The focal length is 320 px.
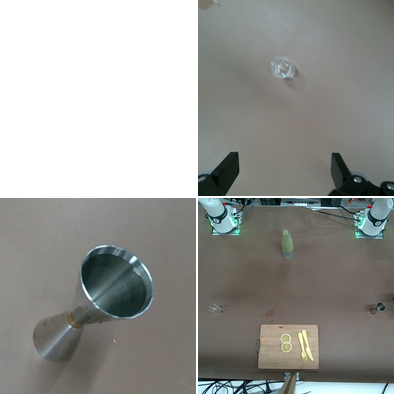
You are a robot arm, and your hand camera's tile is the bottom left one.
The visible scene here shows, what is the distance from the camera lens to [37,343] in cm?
27.0

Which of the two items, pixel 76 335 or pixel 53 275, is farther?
pixel 53 275

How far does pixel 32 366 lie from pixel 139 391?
99 millimetres

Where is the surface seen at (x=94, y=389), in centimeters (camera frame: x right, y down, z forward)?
(-0.4, 7.8, 27.6)

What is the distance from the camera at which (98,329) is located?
0.30 metres

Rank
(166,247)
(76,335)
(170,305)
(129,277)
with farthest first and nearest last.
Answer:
(166,247)
(170,305)
(76,335)
(129,277)

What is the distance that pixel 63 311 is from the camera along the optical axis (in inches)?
11.60

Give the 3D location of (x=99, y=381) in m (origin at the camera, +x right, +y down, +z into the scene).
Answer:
(0.001, 0.073, 0.281)

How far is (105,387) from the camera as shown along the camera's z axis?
0.923 feet

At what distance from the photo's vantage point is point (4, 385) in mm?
245

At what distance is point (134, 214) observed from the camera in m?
0.39

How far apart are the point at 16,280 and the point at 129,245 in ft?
0.46

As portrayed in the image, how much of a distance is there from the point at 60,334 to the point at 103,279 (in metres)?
0.09

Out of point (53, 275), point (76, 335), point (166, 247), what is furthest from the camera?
point (166, 247)

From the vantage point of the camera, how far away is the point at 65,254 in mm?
323

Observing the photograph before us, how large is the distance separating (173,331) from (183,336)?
12mm

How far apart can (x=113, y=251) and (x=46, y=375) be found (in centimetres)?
12.5

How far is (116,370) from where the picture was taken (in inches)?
11.53

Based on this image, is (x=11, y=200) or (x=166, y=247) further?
(x=166, y=247)

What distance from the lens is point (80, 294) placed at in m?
0.19

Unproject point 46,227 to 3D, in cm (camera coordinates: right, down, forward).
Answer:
(-5.3, -7.0, 32.6)

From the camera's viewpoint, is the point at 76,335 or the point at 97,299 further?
the point at 76,335

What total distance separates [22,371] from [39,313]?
53 millimetres
